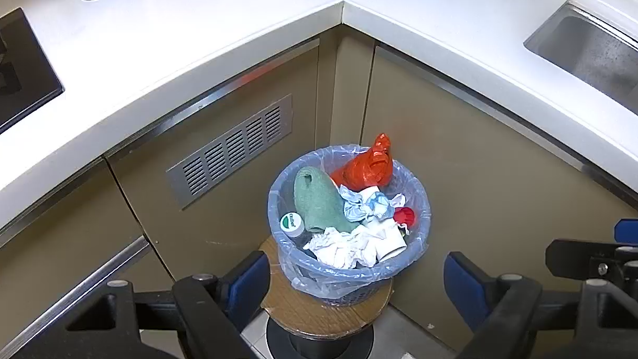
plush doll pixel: not in view
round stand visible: yes
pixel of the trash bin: <349, 220>
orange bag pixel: <370, 165>
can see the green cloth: yes
